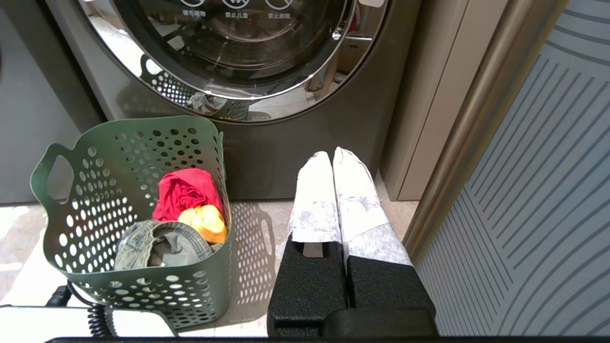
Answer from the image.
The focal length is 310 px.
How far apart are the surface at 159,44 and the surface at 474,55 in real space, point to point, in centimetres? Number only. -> 59.3
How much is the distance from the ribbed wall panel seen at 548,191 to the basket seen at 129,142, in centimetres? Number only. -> 72.8
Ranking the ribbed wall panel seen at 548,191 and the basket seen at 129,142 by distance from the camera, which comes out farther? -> basket
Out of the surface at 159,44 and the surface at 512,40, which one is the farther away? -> surface at 159,44
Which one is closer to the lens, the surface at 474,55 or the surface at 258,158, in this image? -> surface at 474,55
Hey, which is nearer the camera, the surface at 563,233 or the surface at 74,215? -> surface at 563,233
